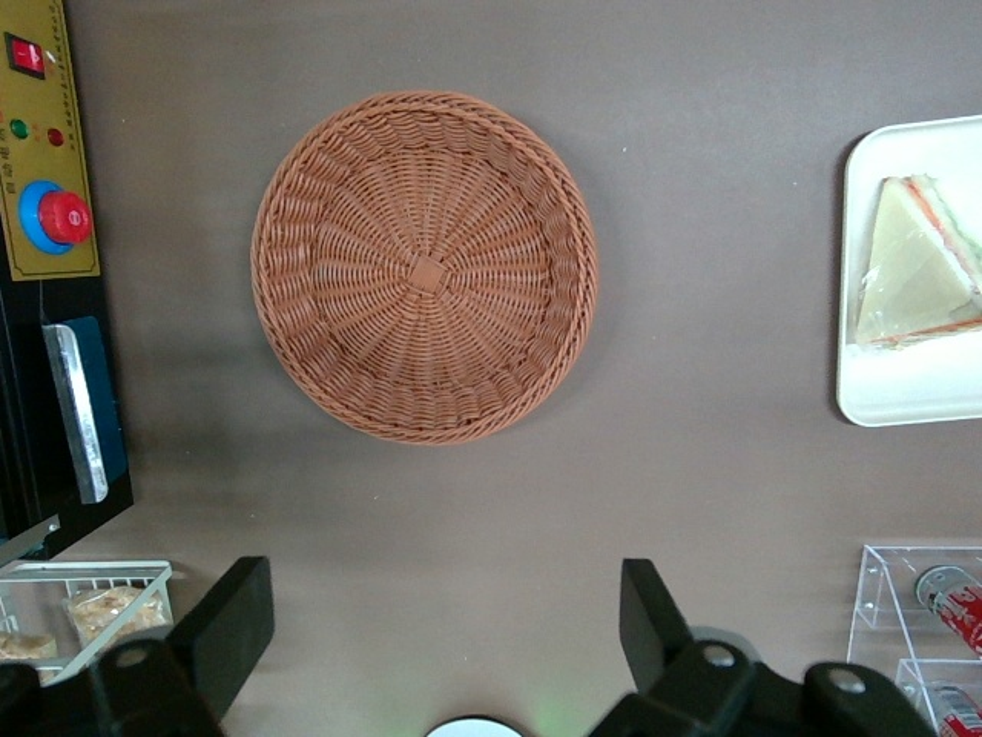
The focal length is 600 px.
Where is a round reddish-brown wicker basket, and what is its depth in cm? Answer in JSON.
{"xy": [425, 266], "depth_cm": 53.1}
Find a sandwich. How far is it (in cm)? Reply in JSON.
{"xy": [916, 263], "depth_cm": 48.6}
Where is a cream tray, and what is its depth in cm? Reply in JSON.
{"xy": [919, 390], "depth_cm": 55.2}
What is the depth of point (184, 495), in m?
0.623
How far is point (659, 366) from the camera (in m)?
0.561
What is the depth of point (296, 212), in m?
0.512
